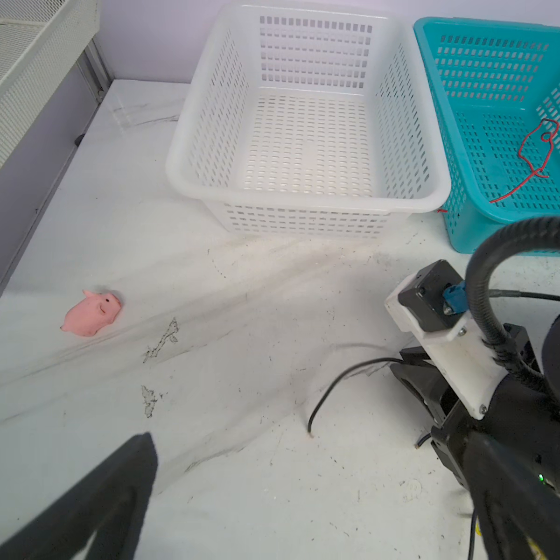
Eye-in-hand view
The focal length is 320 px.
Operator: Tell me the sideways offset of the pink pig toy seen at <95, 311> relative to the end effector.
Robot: Left by 8.0 inches
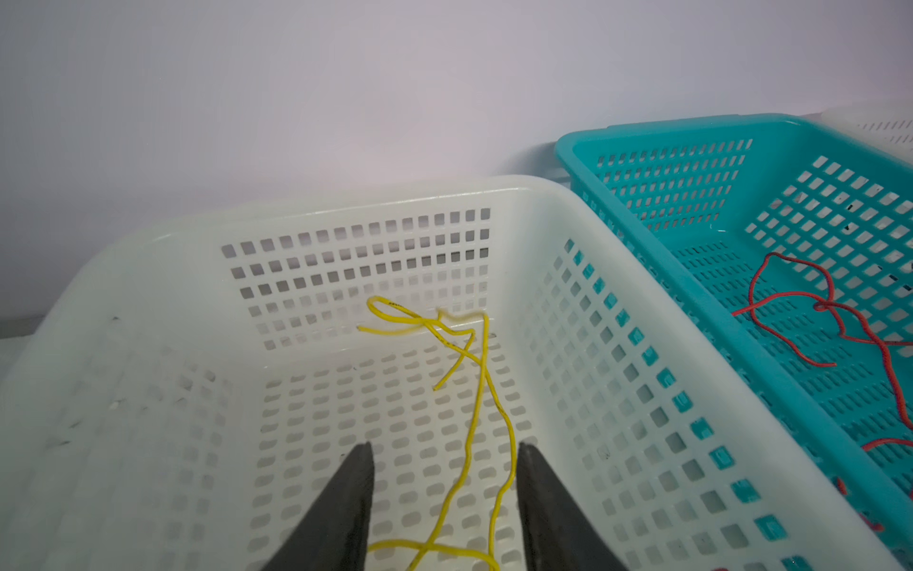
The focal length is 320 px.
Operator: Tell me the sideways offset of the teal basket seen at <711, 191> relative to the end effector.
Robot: Right by 10.4 inches
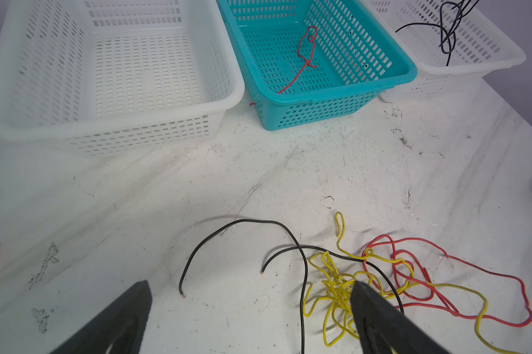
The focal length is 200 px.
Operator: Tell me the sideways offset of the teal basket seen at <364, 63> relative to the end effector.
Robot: Right by 8.4 inches
